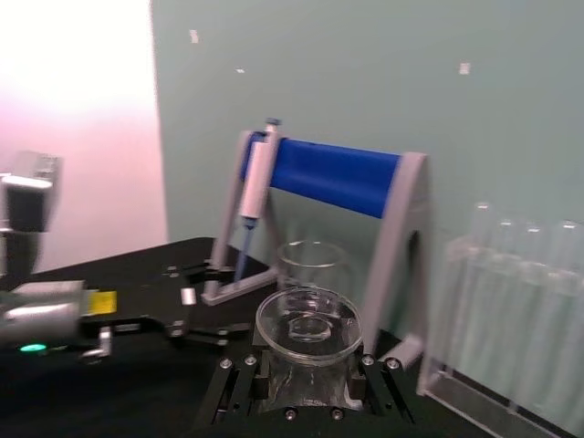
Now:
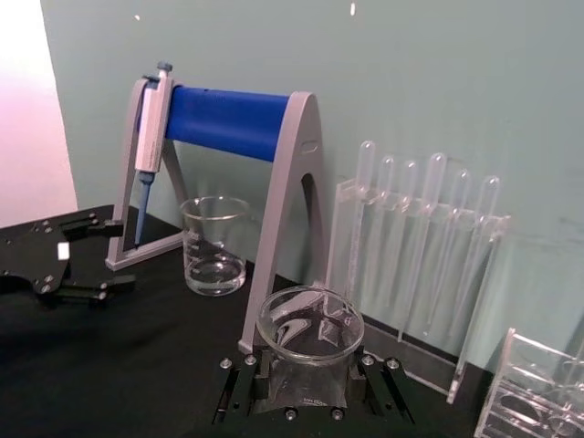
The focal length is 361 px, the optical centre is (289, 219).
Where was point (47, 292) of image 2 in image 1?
[179, 336]
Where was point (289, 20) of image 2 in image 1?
[395, 78]
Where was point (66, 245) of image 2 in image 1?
[189, 290]
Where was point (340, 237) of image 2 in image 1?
[447, 296]
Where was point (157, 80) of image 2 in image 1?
[265, 134]
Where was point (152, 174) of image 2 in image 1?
[255, 220]
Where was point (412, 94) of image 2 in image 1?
[531, 153]
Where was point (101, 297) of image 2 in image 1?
[222, 343]
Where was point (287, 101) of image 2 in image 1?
[398, 160]
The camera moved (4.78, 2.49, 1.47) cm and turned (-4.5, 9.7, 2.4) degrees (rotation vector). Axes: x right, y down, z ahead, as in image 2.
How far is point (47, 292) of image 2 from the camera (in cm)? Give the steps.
Match in image 1: (179, 336)
Lens distortion: small
Corrected for the turn = (179, 336) rotated by (4.5, -9.7, -2.4) degrees = (116, 318)
Parallax in x = 116 - 47 = 69 px
Pixels from centre = 116 - 289 = -173 px
Depth = (focal length * move right - pixels from centre * move ahead) / parallax = (361 * 4.78 - (-173) * 1.47) / 69 = (1725.58 - (-254.31)) / 69 = 1979.89 / 69 = 28.7 cm
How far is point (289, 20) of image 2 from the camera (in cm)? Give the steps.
Match in image 1: (395, 78)
Lens distortion: small
Corrected for the turn = (395, 78) rotated by (4.5, -9.7, -2.4) degrees = (327, 46)
Parallax in x = 327 - 289 = 38 px
Pixels from centre = 327 - 289 = 38 px
Depth = (focal length * move right - pixels from centre * move ahead) / parallax = (361 * 4.78 - 38 * 1.47) / 38 = (1725.58 - 55.86) / 38 = 1669.72 / 38 = 43.9 cm
